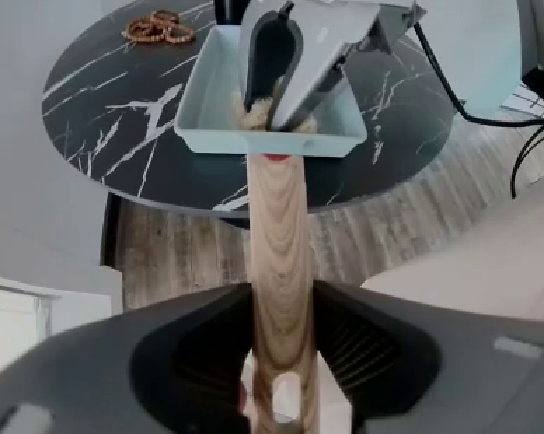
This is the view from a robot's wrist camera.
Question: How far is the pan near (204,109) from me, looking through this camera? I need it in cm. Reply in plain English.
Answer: Looking through the camera, the pan near (204,109) is about 19.8 cm away.

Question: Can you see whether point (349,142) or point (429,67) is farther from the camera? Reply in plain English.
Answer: As for point (349,142) and point (429,67), the farther away is point (429,67).

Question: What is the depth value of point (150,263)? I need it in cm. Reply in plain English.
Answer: Measured from the camera, point (150,263) is 80.8 cm away.

